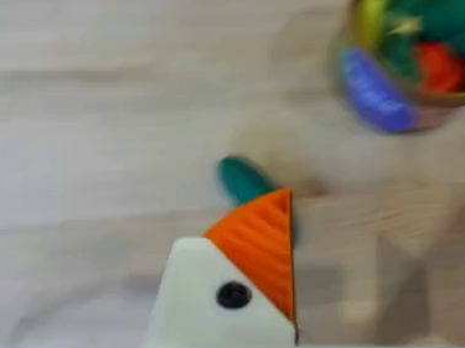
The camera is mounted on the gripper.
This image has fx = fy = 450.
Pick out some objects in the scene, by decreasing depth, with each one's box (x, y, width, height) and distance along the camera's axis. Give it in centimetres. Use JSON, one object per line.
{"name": "yellow object", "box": [389, 17, 33, 18], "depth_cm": 36.9}
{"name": "dark green object", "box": [381, 35, 41, 45], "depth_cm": 36.3}
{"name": "dark green object", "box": [217, 156, 60, 50], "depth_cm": 36.1}

